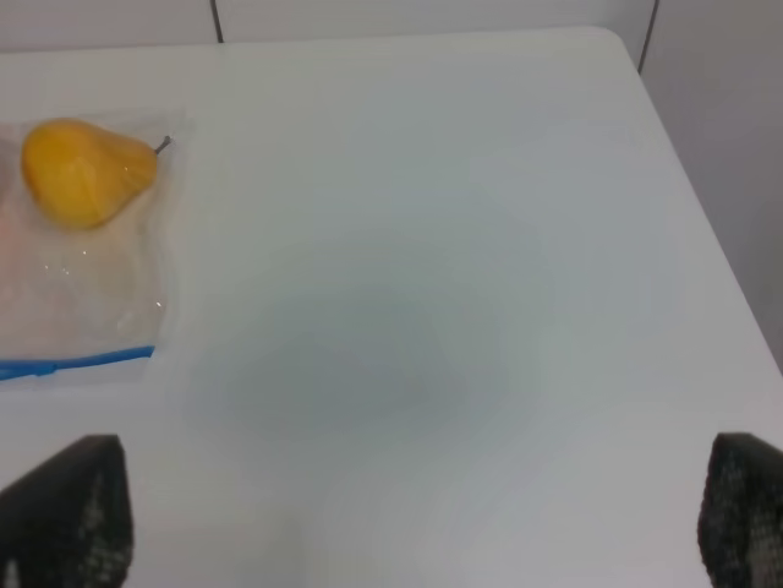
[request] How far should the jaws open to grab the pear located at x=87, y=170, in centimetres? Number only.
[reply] 8.0
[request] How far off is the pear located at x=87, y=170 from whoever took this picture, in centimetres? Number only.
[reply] 46.1
